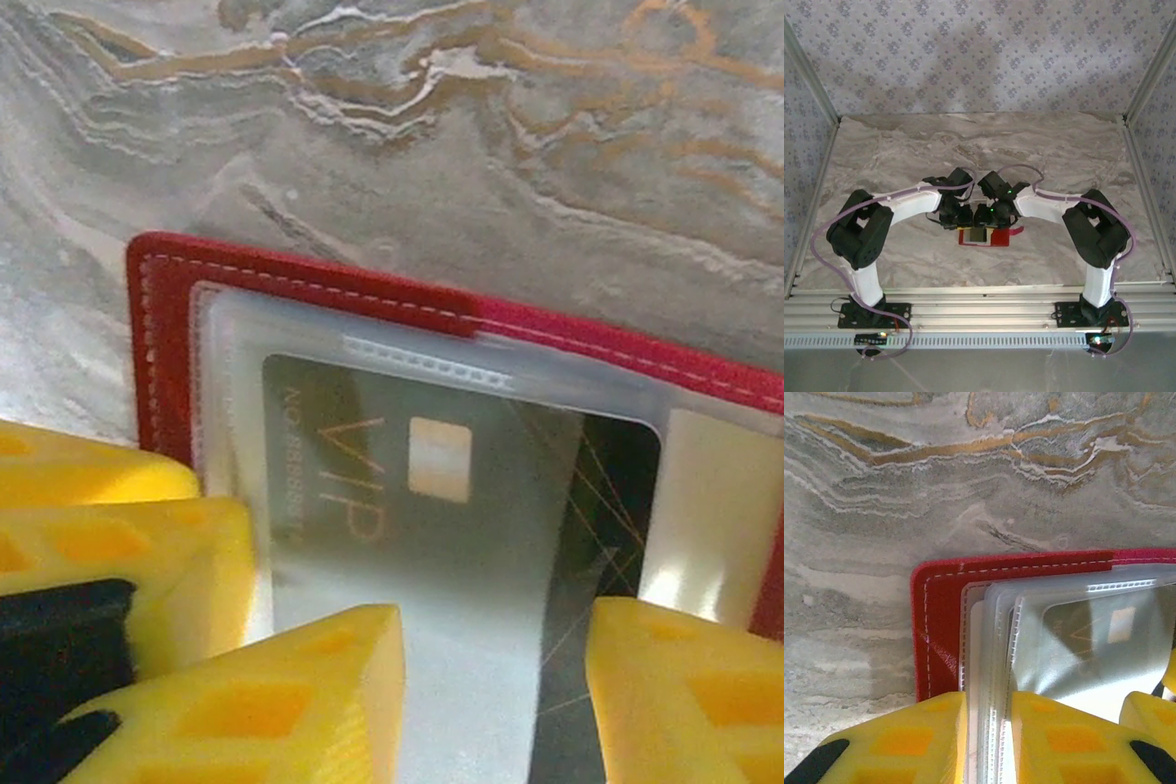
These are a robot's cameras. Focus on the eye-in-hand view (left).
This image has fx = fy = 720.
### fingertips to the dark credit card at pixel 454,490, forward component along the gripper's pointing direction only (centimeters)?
Looks like 1.3 cm.

